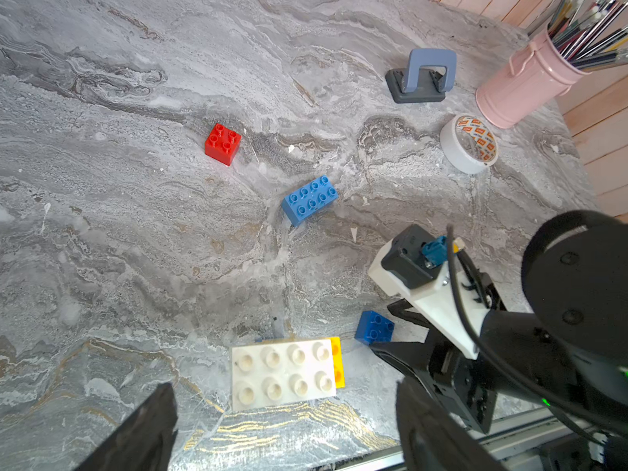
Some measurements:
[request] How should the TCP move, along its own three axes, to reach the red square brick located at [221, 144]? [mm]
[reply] 73 mm to the left, 44 mm up, 251 mm forward.
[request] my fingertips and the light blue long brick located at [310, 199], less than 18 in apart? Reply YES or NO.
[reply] YES.
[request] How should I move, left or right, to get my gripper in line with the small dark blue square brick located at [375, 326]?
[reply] Right.
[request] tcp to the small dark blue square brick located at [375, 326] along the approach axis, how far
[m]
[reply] Approx. 0.151 m.
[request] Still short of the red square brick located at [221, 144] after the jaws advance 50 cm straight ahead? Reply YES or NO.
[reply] NO.
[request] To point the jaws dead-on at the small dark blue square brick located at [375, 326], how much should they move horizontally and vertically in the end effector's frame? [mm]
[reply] 95 mm to the right, 117 mm down.
